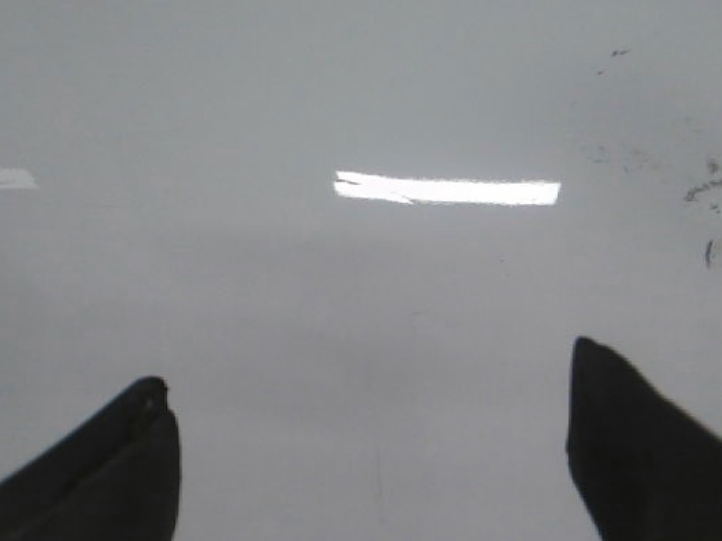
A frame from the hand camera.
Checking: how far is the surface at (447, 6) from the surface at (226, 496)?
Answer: around 29.7 cm
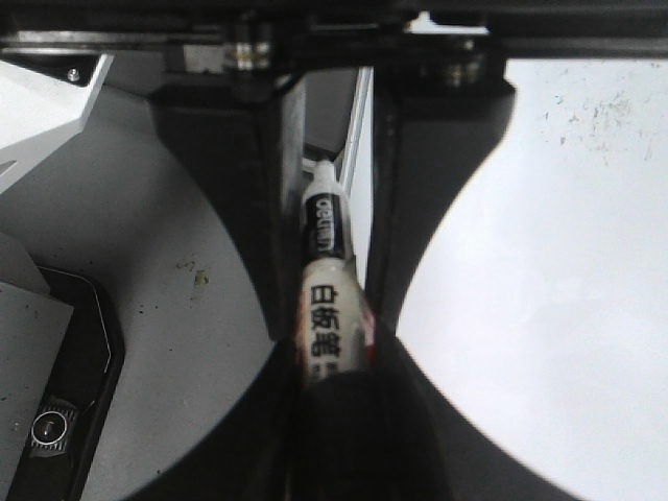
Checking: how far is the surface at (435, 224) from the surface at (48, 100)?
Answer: around 37.3 cm
